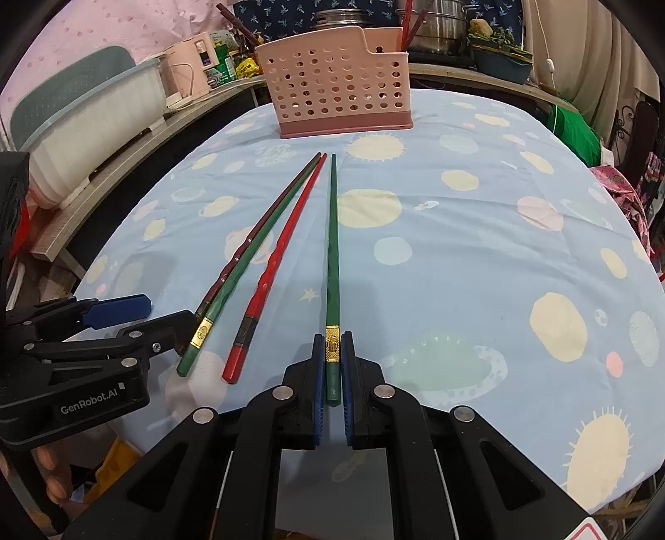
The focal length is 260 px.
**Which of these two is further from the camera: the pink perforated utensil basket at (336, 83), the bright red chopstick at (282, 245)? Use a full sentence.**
Looking at the pink perforated utensil basket at (336, 83) and the bright red chopstick at (282, 245), the one further back is the pink perforated utensil basket.

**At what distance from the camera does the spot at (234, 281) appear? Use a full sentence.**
The estimated depth of the spot at (234, 281) from the camera is 16.3 centimetres.

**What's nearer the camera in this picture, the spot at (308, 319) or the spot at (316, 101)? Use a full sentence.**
Checking the spot at (308, 319) against the spot at (316, 101), the one with less depth is the spot at (308, 319).

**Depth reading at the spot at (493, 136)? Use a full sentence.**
By my estimate, the spot at (493, 136) is 25.1 centimetres from the camera.

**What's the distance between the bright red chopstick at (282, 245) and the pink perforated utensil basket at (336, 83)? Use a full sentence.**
The 3D distance between the bright red chopstick at (282, 245) and the pink perforated utensil basket at (336, 83) comes to 22.8 centimetres.

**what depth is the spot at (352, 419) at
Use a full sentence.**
Seen from the camera, the spot at (352, 419) lies at a depth of 6.9 centimetres.

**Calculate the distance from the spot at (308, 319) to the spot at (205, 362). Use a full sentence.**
Measured point to point, the spot at (308, 319) and the spot at (205, 362) are 6.8 centimetres apart.

